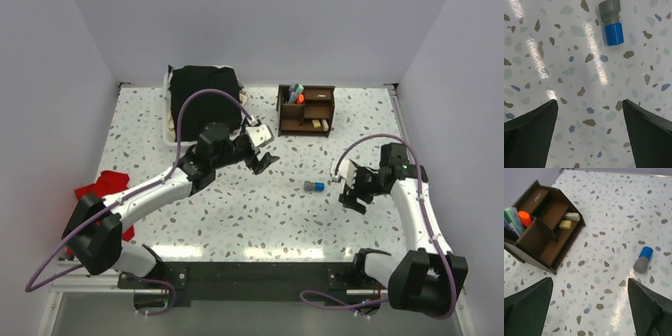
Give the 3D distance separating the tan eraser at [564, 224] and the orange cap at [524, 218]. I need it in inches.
4.5
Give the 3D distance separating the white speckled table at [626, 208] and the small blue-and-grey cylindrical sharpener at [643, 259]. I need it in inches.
8.2
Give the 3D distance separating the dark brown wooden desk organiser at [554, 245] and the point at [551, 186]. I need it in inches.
14.6
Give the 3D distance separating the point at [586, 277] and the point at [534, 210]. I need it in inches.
8.5
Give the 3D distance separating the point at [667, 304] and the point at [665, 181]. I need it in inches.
21.8
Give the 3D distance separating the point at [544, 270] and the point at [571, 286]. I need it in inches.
4.0
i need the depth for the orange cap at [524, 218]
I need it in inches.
13.8
